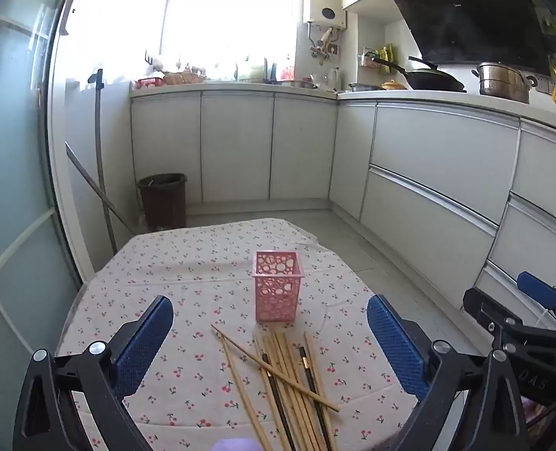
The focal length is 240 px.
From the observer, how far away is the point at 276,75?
5.349 feet

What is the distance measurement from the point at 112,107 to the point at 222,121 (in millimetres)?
607

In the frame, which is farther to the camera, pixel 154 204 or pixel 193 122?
pixel 193 122

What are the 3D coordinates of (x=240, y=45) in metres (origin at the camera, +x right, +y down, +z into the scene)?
(-0.294, -1.472, 1.519)

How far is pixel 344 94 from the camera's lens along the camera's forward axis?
1.199 meters

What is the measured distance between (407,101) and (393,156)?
0.258m

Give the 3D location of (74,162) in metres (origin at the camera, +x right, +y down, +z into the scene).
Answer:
(-0.544, -0.176, 0.452)

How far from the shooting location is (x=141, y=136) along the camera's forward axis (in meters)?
1.101

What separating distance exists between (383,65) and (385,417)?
6.416 feet

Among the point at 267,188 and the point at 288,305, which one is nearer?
the point at 288,305

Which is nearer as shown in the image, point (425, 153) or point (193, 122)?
point (425, 153)

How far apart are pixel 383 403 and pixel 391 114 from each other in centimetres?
106.0

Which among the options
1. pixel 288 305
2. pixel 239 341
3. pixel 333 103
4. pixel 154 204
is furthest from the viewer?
pixel 333 103

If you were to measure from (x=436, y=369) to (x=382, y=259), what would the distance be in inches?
44.96

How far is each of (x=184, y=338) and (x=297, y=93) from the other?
1.331 meters

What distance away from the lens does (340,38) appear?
1.522 meters

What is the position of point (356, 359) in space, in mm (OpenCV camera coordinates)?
(124, 209, 317)

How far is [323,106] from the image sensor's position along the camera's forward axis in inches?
51.59

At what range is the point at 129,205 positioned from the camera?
1.078m

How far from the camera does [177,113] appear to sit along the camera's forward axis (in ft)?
3.652

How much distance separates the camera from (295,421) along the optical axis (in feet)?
0.731

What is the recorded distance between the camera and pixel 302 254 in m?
0.596

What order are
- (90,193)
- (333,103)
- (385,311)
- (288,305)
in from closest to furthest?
(385,311)
(288,305)
(90,193)
(333,103)
